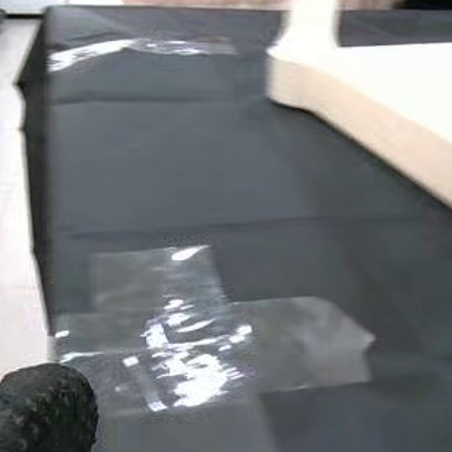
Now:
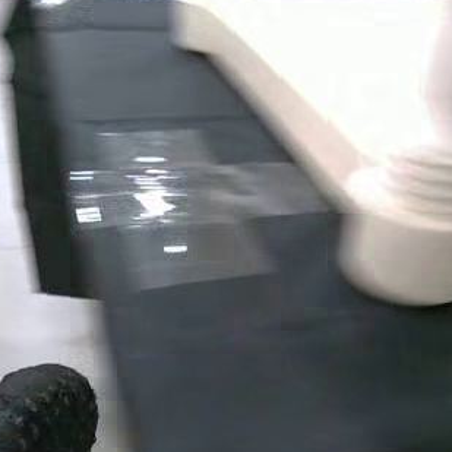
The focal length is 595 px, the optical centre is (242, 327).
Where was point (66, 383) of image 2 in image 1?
on the gripper
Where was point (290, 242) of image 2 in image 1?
[322, 442]
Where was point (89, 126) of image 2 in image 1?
[85, 243]
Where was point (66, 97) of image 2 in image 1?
[63, 196]
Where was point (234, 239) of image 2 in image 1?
[249, 437]
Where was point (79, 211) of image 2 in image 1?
hidden
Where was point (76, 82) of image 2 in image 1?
[78, 174]
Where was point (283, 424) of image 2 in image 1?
out of view
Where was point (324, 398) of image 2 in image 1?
out of view
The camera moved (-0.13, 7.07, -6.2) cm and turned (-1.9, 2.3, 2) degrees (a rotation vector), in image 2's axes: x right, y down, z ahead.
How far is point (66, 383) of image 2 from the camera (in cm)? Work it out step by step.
In image 1: it moves with the camera, so can't triangulate
Depth: about 9.2 cm
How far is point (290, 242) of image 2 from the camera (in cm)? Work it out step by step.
In image 1: (322, 442)
Lens distortion: small
Corrected for the turn = (322, 442) rotated by (1.9, -2.3, -2) degrees = (301, 419)
Shift in y = 419 - 242 = 177 px
Pixels from centre = 419 - 327 = 92 px
Depth = (focal length * move down - pixels from centre * move ahead) / shift = (595 * 7.07 - 92 * (-6.2)) / 177 = (4206.65 - (-570.4)) / 177 = 4777.05 / 177 = 27.0 cm
